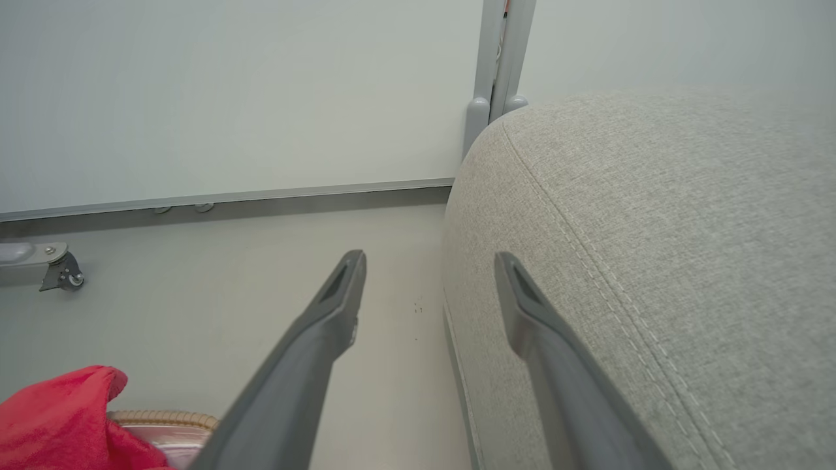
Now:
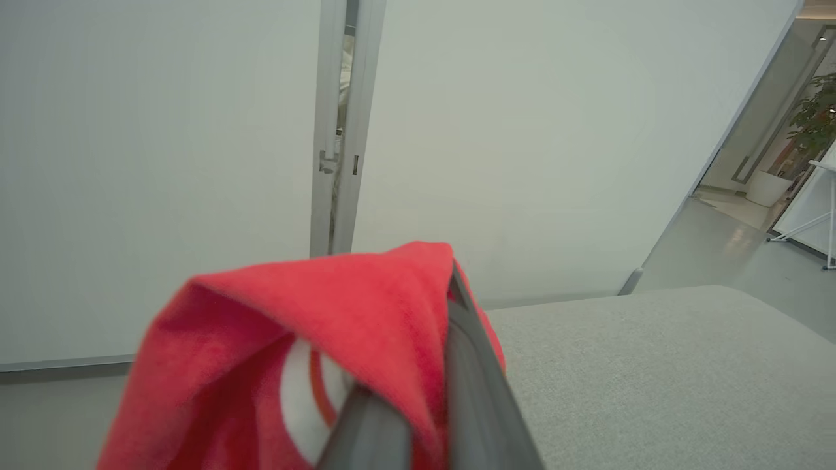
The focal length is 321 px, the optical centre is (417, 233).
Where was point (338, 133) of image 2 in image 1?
out of view
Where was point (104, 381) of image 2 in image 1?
[283, 220]
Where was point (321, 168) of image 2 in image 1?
out of view
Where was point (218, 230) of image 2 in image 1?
[380, 26]
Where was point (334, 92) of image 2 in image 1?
out of view
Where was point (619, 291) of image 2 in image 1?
out of view
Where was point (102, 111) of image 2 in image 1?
out of view
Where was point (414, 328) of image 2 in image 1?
moved
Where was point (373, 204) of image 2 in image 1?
out of view
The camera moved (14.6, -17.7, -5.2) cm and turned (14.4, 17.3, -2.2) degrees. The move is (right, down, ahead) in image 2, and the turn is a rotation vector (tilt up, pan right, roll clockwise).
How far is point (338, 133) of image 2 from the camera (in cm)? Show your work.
In image 1: out of view, so can't triangulate
Depth by eye ~ 52.3 cm
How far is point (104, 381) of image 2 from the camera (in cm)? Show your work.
In image 1: (283, 220)
Lens distortion: too large to triangulate
Depth by eye ~ 59.2 cm
